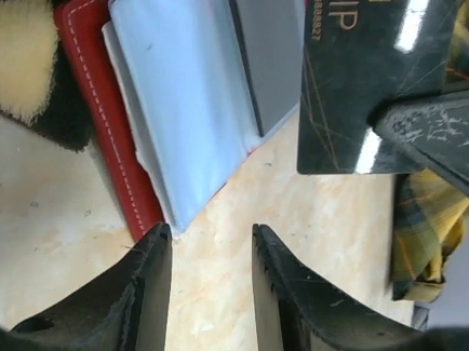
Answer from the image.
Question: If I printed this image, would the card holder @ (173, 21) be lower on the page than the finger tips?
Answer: No.

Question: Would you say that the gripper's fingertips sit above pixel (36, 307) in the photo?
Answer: Yes.

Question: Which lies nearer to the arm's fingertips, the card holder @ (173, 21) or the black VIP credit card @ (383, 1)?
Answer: The card holder.

